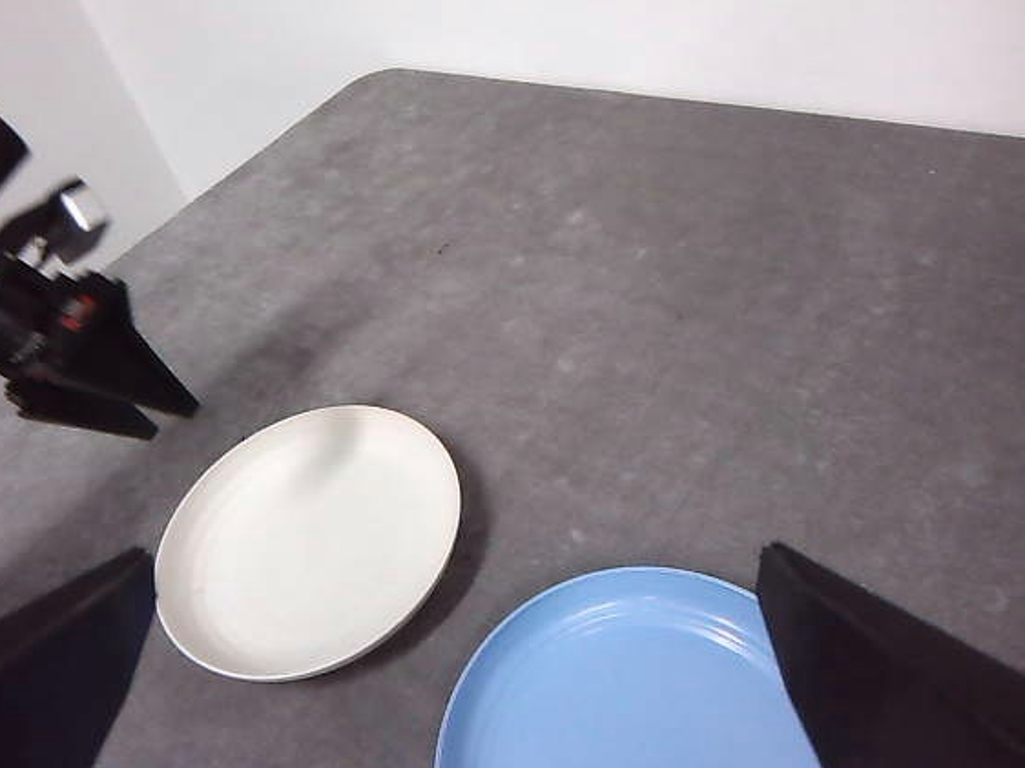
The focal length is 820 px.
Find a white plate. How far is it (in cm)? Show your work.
Pixel: (310, 539)
Edge pixels: (192, 660), (426, 427)
Span in pixels = √((426 − 192)² + (660 − 427)²) = 330 px
Physical span ≈ 19.8 cm
Depth = focal length × physical span / span in pixels = 820 × 19.8 / 330 = 49.2 cm
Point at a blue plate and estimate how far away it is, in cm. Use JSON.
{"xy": [642, 695], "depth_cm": 41.3}
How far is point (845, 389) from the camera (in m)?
0.518
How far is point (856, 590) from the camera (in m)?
0.106
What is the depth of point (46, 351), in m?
0.437
